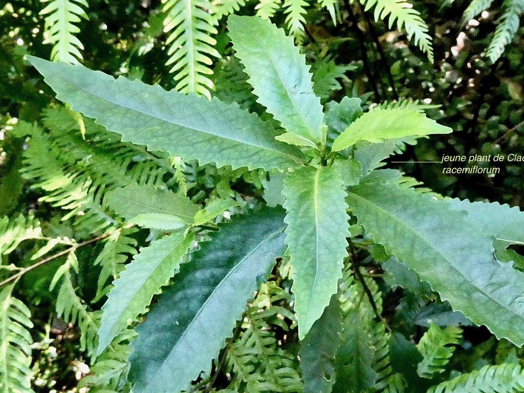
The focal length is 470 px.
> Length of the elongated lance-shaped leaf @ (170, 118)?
15.5 cm
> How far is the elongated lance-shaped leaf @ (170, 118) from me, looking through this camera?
25.3 cm
